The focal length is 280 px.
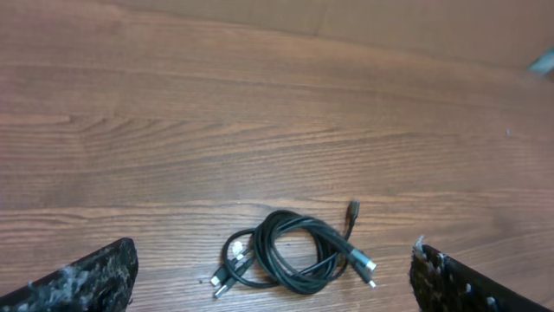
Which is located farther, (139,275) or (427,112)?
(427,112)

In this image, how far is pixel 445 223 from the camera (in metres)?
0.410

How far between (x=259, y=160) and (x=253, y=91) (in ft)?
0.436

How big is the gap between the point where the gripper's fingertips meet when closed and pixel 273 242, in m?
0.209

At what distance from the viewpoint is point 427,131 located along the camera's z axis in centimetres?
52.1

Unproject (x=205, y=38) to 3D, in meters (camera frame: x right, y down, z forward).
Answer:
(-0.128, -0.209, 0.497)

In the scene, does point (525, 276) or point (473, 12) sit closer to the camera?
point (525, 276)

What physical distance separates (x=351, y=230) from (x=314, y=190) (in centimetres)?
6.9

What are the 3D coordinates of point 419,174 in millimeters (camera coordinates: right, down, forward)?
(228, 29, 451)

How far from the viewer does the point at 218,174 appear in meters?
0.354

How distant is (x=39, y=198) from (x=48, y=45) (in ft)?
0.798

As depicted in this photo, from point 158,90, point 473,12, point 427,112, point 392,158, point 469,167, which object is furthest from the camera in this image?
point 473,12

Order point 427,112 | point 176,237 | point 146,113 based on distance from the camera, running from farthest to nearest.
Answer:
point 427,112, point 146,113, point 176,237

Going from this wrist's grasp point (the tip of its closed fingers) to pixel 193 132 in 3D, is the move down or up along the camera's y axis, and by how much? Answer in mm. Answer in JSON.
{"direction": "up", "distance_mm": 66}

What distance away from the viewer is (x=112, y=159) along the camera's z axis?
12.90 inches

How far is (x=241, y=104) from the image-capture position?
431 millimetres

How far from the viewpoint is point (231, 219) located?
0.326 m

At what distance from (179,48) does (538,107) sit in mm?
852

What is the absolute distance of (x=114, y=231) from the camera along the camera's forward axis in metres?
0.285

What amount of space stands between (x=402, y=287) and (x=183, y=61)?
0.447 m

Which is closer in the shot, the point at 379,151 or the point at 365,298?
the point at 365,298

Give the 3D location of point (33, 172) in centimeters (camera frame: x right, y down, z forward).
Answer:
(-26.0, 1.7, 29.6)

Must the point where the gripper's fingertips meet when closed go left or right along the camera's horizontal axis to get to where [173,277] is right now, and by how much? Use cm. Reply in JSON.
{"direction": "left", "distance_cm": 10.2}

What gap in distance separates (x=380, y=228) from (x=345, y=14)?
1.424ft

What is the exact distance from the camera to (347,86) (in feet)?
1.740

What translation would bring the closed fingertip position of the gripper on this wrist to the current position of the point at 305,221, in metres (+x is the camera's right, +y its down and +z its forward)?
(0.033, 0.042, 0.232)

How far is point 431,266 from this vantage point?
0.274ft
